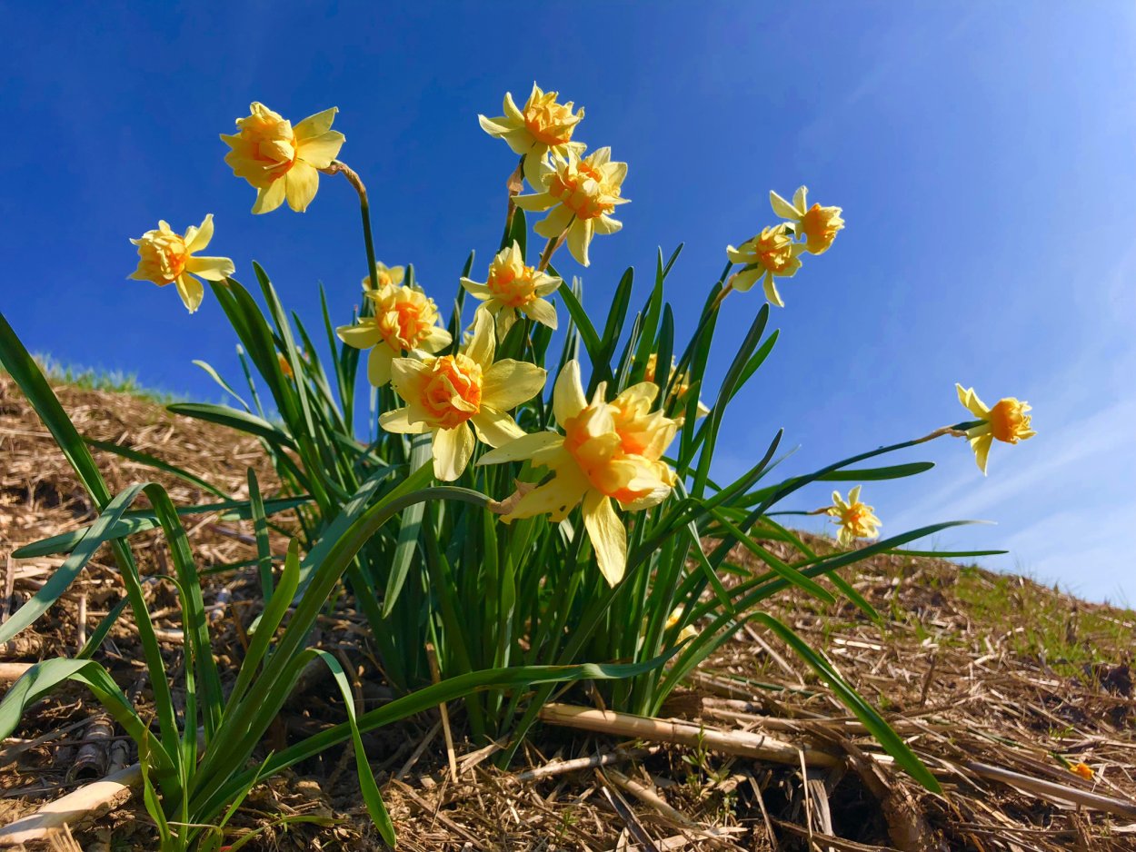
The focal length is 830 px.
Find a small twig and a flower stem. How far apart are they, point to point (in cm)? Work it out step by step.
Small twig: at (685, 735), depth ~ 46.0 cm
Flower stem: at (362, 208), depth ~ 45.0 cm
Offset in the image plane ~ 33.8 cm
Depth offset = 46.0 - 45.0 = 1.0 cm
Distance = sqrt(offset in the image plane**2 + depth offset**2) = sqrt(33.8**2 + 1.0**2) = 33.8 cm
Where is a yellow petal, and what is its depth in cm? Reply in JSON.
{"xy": [605, 535], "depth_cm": 28.7}
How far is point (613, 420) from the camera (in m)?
0.275
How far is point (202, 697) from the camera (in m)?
0.385
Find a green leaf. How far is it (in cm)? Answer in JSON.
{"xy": [855, 703], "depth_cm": 41.8}
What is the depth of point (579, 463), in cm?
27.5
